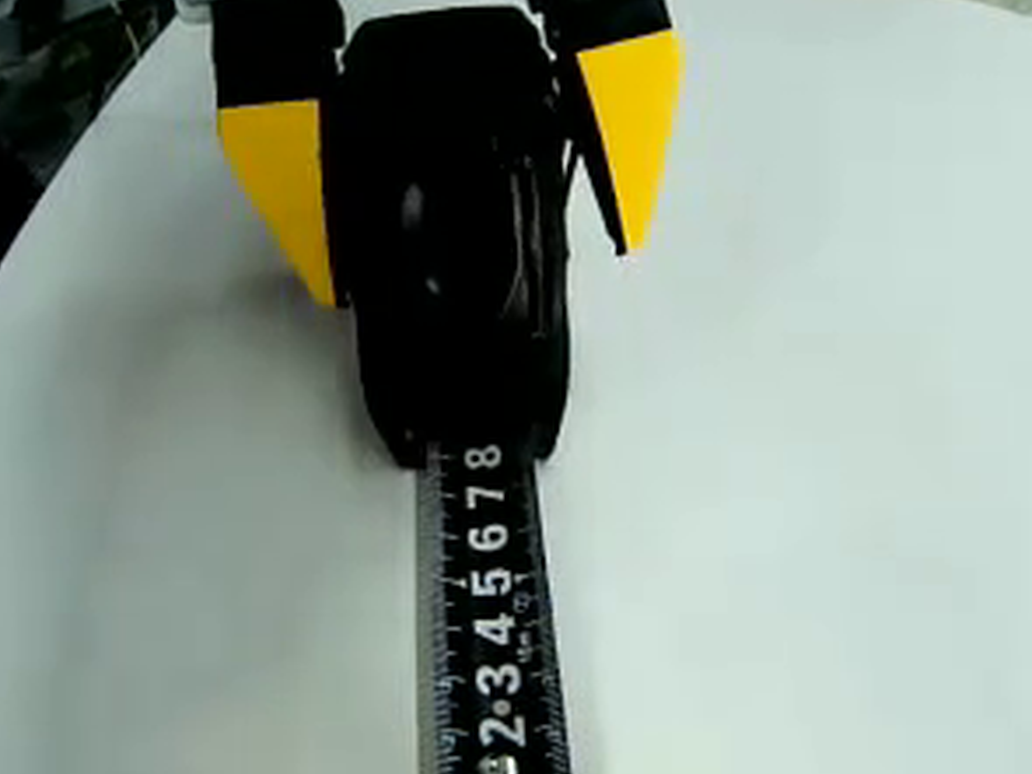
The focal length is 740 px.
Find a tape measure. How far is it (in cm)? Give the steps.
Position in the image: (491, 642)
Opposite edges: (430, 656), (556, 642)
Span in the image = √((556 - 430)² + (656 - 642)²) = 127 px
Physical span ≈ 2.3 cm
Depth = focal length × physical span / span in the image = 740 × 2.3 / 127 = 13.4 cm
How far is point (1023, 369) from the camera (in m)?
0.176
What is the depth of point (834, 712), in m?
0.131
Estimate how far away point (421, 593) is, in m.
0.152
